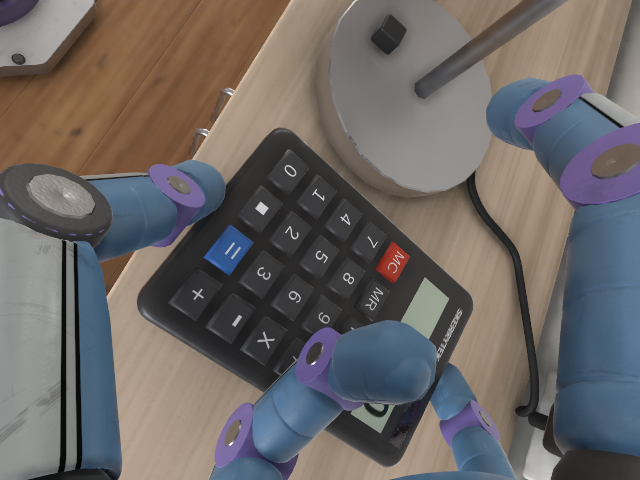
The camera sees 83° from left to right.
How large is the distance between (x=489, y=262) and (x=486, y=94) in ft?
0.423

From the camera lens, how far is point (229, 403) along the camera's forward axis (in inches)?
7.89

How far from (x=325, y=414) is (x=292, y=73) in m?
0.199

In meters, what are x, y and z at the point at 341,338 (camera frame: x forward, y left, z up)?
(0.111, -0.007, -0.030)

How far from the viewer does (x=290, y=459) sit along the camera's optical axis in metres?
0.123

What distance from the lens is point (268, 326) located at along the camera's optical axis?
151 mm

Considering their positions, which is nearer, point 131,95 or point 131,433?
point 131,433

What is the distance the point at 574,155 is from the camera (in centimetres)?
8.4

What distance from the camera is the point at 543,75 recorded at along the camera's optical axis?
34.0 cm

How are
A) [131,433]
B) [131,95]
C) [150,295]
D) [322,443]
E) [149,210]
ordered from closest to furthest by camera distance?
1. [149,210]
2. [150,295]
3. [131,433]
4. [322,443]
5. [131,95]

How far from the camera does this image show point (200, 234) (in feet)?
0.475

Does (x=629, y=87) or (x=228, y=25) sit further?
(x=228, y=25)

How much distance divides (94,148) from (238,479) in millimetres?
1035

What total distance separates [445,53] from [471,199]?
107 mm

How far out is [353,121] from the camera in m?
0.221

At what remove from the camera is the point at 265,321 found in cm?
15.1

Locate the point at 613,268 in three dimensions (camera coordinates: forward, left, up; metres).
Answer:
(0.059, -0.048, -0.005)

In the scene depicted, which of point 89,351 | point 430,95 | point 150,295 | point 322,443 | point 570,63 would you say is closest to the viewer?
point 89,351

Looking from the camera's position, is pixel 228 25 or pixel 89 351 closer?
pixel 89 351

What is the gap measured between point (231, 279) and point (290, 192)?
4.5cm

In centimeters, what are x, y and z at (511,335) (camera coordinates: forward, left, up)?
(29.8, -15.6, -7.8)

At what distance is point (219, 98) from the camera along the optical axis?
0.519 metres

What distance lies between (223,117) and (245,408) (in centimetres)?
15.6
